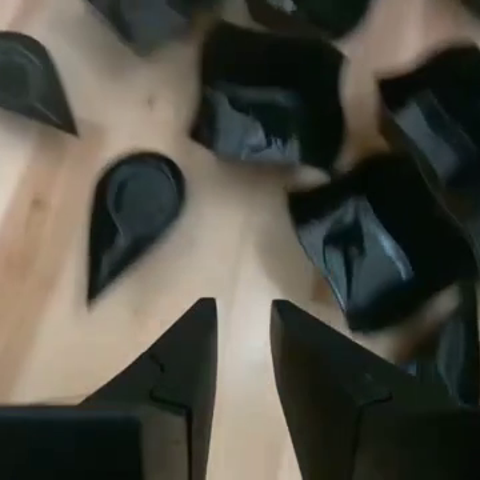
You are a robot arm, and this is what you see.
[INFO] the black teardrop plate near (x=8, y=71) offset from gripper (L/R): 119 millimetres left
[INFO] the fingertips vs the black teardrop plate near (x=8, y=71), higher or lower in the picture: lower
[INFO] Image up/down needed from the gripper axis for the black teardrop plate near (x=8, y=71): up
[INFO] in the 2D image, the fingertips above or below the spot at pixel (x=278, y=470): above
